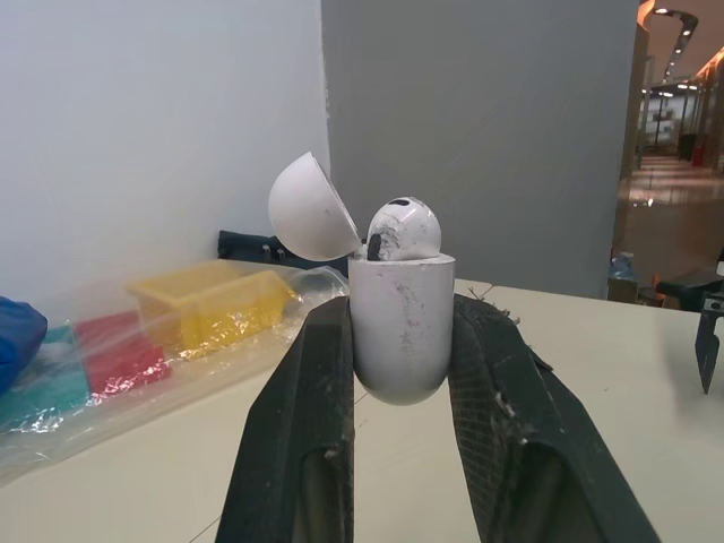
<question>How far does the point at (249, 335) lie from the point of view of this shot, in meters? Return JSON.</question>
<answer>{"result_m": 0.513}</answer>
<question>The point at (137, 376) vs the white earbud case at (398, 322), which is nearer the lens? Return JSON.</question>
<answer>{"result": "white earbud case at (398, 322)"}</answer>
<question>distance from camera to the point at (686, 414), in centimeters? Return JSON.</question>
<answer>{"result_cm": 35.6}</answer>
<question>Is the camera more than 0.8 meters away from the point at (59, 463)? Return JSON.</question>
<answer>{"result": false}</answer>
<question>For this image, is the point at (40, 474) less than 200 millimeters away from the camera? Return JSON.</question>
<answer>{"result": false}</answer>
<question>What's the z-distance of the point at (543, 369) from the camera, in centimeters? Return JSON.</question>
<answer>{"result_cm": 7.0}</answer>
